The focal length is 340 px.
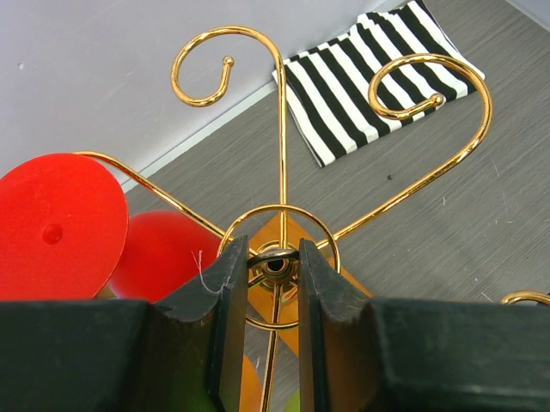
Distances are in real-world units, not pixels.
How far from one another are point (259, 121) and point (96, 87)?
0.784 ft

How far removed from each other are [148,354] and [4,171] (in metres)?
0.48

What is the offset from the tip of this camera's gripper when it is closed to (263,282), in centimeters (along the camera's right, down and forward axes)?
(-0.3, 1.8, 0.6)

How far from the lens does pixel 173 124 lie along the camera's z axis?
517mm

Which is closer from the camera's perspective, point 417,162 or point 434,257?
point 434,257

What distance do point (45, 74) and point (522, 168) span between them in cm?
61.2

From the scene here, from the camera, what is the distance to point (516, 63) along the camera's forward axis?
20.72 inches

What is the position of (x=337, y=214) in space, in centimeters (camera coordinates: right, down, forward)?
(8.9, 0.9, 48.5)

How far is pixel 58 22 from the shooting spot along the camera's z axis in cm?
31.5

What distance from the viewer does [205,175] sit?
52.4cm

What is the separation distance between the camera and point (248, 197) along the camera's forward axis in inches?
19.91

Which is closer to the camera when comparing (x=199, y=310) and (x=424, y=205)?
(x=199, y=310)

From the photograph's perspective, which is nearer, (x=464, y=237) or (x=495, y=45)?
(x=464, y=237)

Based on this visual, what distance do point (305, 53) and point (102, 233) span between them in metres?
0.52

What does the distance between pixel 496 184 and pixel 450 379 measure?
1.762 ft

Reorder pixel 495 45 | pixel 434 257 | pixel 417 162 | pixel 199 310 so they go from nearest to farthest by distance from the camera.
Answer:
pixel 199 310, pixel 434 257, pixel 417 162, pixel 495 45

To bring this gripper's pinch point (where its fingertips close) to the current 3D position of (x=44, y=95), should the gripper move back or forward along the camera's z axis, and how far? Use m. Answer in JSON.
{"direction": "forward", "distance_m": 0.210}

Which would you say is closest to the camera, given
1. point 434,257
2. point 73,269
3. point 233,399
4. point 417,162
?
point 233,399

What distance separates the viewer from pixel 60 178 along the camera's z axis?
0.15m

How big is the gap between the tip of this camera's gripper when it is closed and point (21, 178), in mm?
119

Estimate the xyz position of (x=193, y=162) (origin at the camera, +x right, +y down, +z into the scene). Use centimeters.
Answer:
(-12.9, -7.1, 53.2)

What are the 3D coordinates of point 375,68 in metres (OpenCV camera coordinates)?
(0.163, -0.225, 0.540)

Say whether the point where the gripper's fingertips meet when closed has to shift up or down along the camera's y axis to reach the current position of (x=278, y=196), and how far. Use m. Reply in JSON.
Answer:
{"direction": "up", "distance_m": 0.033}

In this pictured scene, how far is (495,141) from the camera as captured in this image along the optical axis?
49.3cm

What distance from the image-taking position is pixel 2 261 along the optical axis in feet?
0.47

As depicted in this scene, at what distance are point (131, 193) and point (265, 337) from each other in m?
0.30

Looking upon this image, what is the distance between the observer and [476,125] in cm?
50.3
